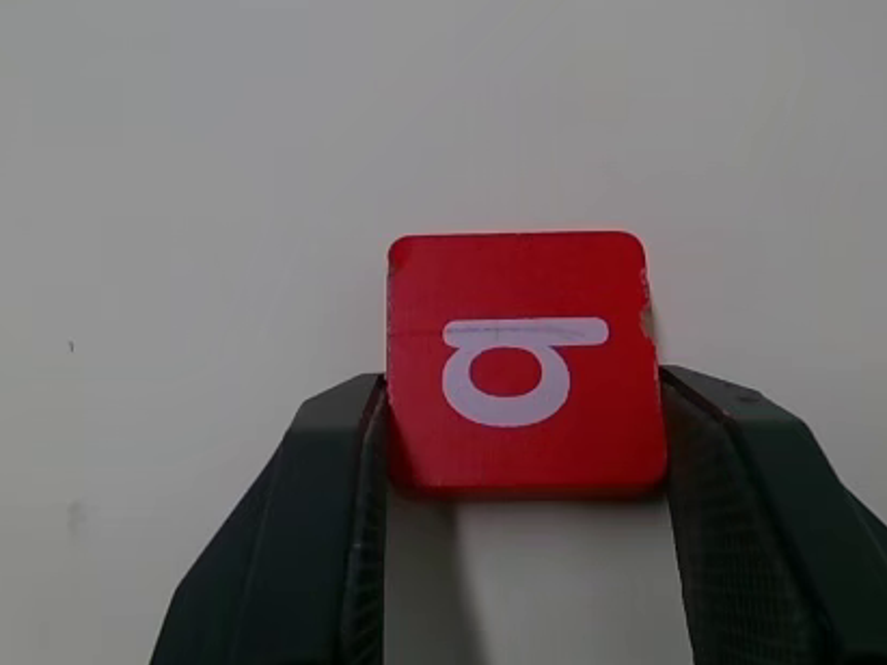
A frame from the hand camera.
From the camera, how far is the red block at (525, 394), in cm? The range from the camera to the red block at (525, 394) is 9.6 cm.
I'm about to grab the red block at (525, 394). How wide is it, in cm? To grasp the red block at (525, 394), the gripper must open about 3.0 cm.
